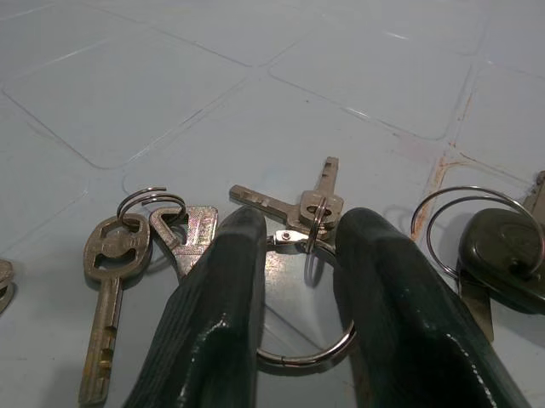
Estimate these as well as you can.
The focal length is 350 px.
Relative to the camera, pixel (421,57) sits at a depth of 8 in.
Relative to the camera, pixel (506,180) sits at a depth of 6 in.
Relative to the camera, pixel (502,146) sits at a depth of 6 in.
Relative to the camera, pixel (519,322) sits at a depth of 4 in.
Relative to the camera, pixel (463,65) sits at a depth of 8 in.
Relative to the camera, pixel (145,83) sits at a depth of 7 in.
